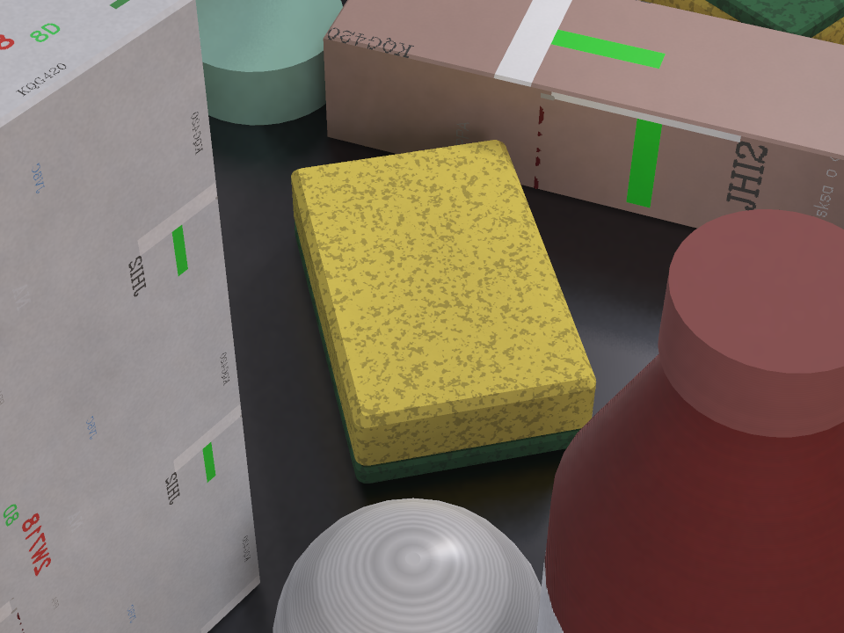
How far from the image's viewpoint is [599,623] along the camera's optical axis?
25.7cm

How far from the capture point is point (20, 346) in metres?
0.280

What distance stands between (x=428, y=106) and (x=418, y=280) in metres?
0.069

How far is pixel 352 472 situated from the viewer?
0.416 metres

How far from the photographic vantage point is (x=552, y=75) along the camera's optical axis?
45.9 centimetres

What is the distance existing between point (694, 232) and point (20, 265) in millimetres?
106

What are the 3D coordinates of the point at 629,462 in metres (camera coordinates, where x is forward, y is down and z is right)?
(0.247, 0.021, 0.030)

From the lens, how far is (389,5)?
479mm

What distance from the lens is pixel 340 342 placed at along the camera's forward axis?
41.2 centimetres

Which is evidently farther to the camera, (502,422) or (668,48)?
(668,48)

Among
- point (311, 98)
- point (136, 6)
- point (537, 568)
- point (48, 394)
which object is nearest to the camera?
point (136, 6)

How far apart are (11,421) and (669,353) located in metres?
0.117

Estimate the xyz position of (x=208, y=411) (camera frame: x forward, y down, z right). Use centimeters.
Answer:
(33.7, 1.9, -4.2)

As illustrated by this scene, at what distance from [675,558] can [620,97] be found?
0.229m

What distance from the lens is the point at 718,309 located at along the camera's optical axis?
0.226 metres

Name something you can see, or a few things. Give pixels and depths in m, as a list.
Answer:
- cap (264, 57): 0.490 m

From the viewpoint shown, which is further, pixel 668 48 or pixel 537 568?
pixel 668 48

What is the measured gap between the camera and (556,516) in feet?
0.865
